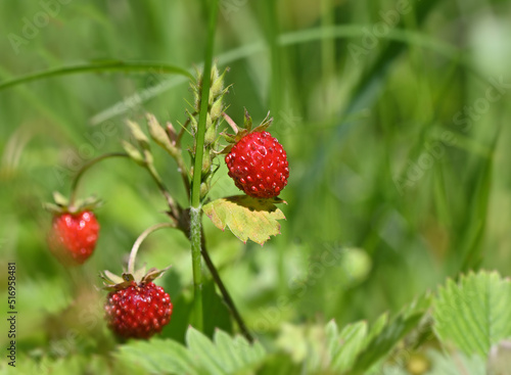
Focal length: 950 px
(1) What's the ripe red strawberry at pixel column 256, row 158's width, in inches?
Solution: I'd put it at 0.4 inches.
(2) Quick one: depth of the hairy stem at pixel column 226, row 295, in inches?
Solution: That's 6.4 inches.
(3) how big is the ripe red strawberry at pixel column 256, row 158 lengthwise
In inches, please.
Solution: Maybe 0.6 inches.
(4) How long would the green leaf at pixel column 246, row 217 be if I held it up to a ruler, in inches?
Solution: About 0.5 inches.
